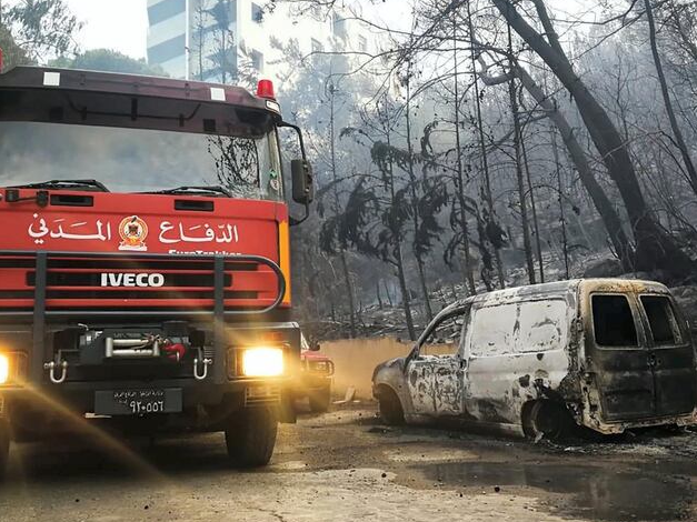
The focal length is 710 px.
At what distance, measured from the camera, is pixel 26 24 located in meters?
30.6

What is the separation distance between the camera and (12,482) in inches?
230

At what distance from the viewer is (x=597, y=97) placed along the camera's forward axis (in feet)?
84.4

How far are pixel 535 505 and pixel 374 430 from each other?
4.79 metres

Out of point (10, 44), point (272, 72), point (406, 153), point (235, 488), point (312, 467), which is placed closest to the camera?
point (235, 488)

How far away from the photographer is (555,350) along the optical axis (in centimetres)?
721

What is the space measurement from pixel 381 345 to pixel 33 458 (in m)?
7.92

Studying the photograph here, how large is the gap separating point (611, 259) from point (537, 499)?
527 inches

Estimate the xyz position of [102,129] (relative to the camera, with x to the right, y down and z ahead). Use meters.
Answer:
(-2.01, -1.08, 5.73)

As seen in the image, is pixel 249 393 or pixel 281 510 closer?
pixel 281 510

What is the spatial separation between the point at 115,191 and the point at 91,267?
637mm

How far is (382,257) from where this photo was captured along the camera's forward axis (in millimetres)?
17411

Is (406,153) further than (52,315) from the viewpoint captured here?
Yes

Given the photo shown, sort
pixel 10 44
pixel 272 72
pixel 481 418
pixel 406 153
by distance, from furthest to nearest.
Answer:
pixel 272 72
pixel 10 44
pixel 406 153
pixel 481 418

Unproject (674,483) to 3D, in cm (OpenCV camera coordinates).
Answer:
(247, 169, 545)

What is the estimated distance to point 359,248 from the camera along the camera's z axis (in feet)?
57.6

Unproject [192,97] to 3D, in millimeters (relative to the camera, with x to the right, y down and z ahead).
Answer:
(-1330, -1401, 5995)

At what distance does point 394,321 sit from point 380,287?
25.2 ft

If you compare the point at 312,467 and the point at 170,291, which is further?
the point at 312,467

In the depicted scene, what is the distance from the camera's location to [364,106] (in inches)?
597

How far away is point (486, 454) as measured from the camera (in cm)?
715

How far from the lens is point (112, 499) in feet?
16.8

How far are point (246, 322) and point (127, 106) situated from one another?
2.09m
